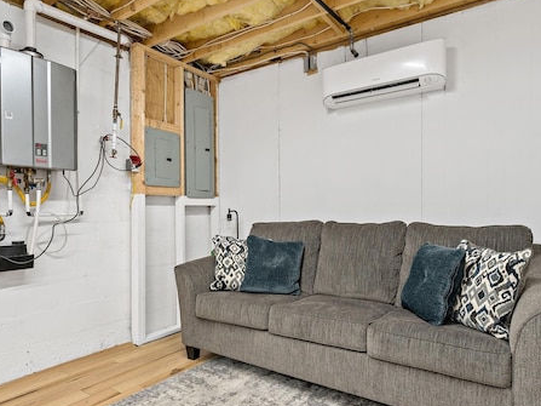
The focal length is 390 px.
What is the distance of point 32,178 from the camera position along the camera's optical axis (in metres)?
2.45

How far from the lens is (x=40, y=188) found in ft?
8.17

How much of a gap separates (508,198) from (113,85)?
303cm

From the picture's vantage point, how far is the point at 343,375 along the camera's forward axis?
214 cm

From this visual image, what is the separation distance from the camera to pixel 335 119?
11.1 ft

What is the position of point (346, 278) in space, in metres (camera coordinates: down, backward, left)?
(0.52, -2.74, -0.52)

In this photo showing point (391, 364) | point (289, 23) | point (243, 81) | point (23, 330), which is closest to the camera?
point (391, 364)

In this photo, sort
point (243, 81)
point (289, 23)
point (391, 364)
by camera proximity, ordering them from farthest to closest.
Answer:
point (243, 81) → point (289, 23) → point (391, 364)

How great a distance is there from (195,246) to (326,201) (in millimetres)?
1370

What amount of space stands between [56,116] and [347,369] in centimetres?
231

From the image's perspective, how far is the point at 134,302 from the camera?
311 cm

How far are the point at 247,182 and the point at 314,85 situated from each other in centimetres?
107

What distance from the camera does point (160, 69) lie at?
11.4 ft

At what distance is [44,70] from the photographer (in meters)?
2.35

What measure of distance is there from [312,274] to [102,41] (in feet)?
8.05

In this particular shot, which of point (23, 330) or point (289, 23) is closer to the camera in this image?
point (23, 330)

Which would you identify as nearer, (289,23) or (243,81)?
(289,23)

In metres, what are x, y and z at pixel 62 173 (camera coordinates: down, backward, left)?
(-0.21, -2.71, 1.50)

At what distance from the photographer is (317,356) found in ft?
7.31

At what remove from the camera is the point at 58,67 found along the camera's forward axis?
2.43m

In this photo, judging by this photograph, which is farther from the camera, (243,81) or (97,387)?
(243,81)

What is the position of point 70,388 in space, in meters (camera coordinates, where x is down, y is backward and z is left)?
(1.15, -2.27, 1.24)

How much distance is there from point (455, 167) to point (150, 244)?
248 cm
